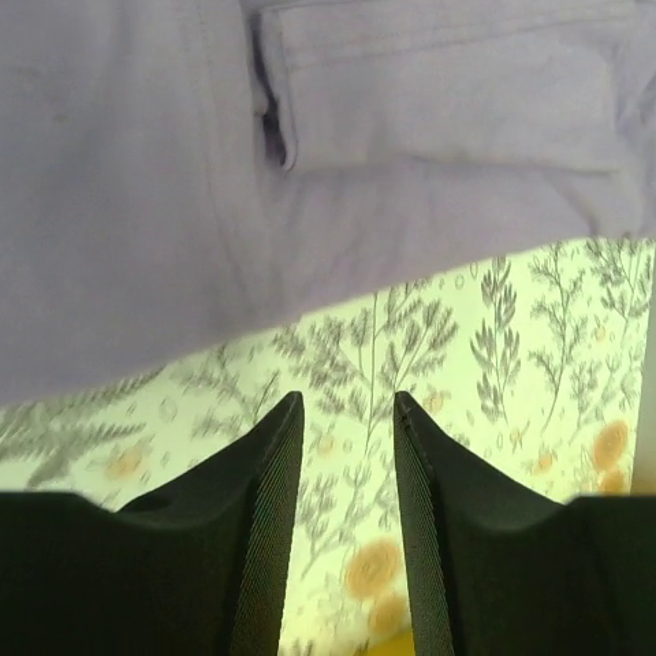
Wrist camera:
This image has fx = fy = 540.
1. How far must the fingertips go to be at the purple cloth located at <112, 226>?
Close to 120 millimeters.
